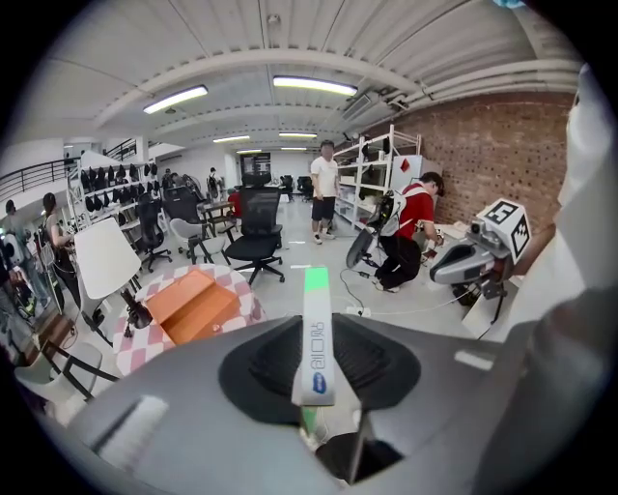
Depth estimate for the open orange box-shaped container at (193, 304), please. 15.2 in
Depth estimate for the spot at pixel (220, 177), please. 193.2 in
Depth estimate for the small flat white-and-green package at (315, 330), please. 4.2 in
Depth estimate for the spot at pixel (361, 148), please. 94.5 in
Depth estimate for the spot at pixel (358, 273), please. 70.0 in
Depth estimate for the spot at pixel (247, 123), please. 130.6 in
